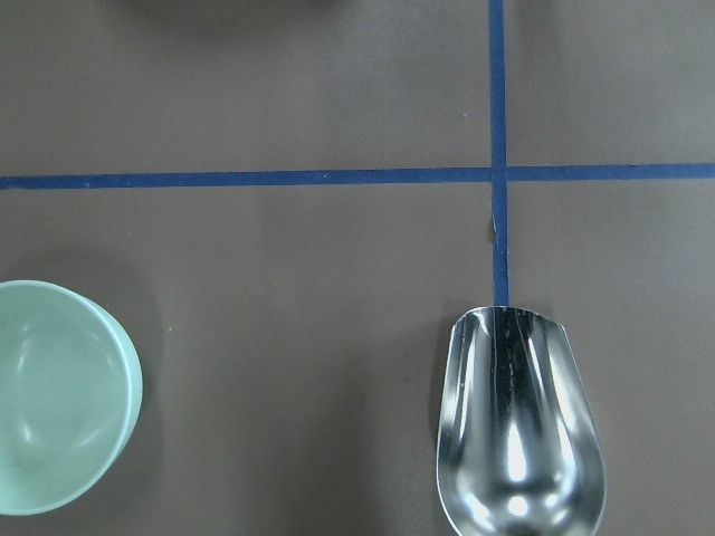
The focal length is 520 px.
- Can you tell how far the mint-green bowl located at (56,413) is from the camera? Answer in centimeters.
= 34.8
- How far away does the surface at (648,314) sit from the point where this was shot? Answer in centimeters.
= 33.7
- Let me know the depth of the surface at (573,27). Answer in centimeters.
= 35.3
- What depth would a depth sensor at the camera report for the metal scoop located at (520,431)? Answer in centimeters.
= 31.5
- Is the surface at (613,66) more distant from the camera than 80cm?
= no
